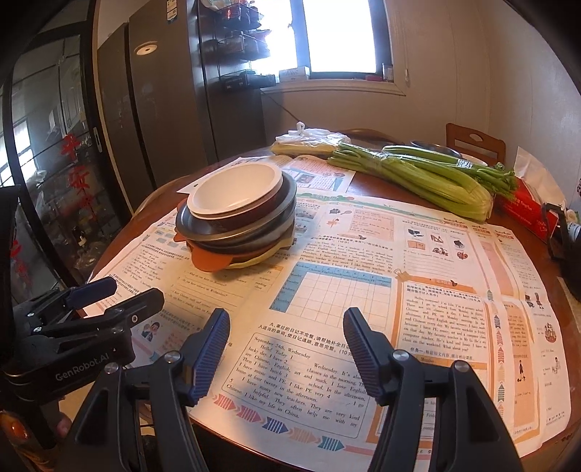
Q1. Tell me the distance between the camera and the surface at [304, 163]. No need to be exact.
A1. 52 cm

Q2. What's the distance from my viewpoint to the surface at [406, 246]? No need to be exact.
A2. 25 cm

Q3. which one is more distant the surface at [398, 165] or the surface at [244, 113]
A3. the surface at [244, 113]

Q4. what is distance of the surface at [208, 275] to the camera
No need to be exact.
A4. 25 cm

Q5. Quick one: depth of the surface at [149, 154]? No need to be exact.
A5. 99 cm

Q6. Roughly how far is the surface at [371, 71] from the surface at [208, 275] in the actual scene? No need to be exact.
A6. 152 cm

